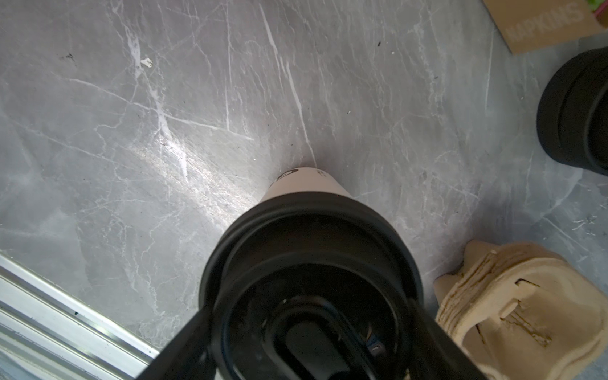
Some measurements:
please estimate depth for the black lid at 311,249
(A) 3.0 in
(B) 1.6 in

A

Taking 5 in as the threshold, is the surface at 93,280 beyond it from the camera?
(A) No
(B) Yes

B

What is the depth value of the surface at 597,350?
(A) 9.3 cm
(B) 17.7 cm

B

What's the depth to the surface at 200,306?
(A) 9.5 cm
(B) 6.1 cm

A

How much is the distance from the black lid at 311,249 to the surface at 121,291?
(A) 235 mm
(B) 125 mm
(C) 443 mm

A

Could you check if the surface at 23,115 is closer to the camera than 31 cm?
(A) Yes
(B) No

A

